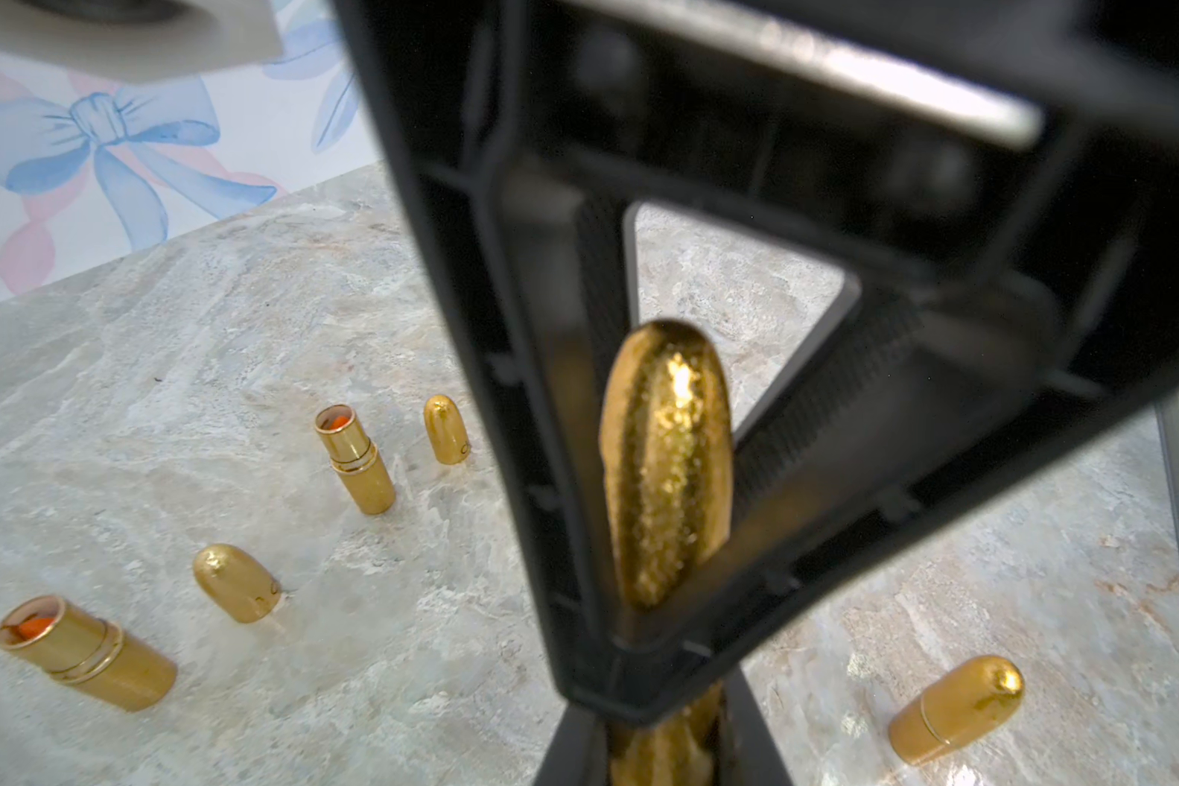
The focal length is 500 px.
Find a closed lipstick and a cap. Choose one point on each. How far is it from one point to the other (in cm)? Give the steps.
Closed lipstick: at (957, 709), depth ≈ 17.1 cm
Cap: at (447, 432), depth ≈ 27.1 cm
Gap in the image plane ≈ 23.2 cm
Depth gap = 27.1 - 17.1 = 10.0 cm
Total distance = sqrt(gap in the image plane^2 + depth gap^2) = sqrt(23.2^2 + 10.0^2) = 25.3 cm
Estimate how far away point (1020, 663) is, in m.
0.235
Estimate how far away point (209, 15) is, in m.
0.062
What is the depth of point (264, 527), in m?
0.250
